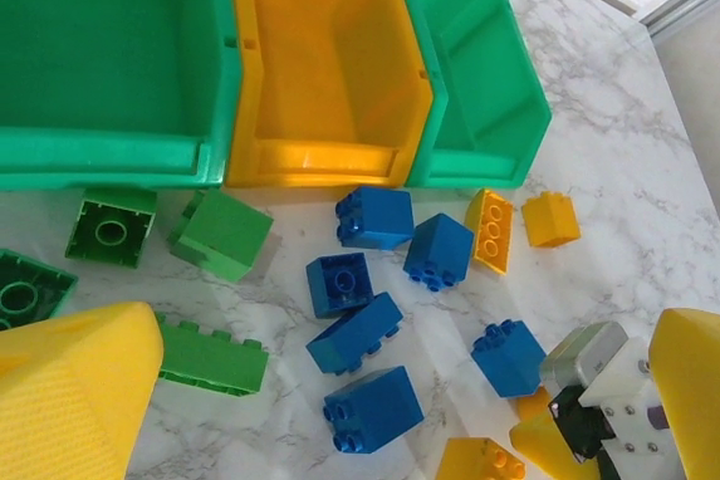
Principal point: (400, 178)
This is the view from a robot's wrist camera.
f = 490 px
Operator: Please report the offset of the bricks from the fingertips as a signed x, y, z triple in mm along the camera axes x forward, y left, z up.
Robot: (214, 18, 6)
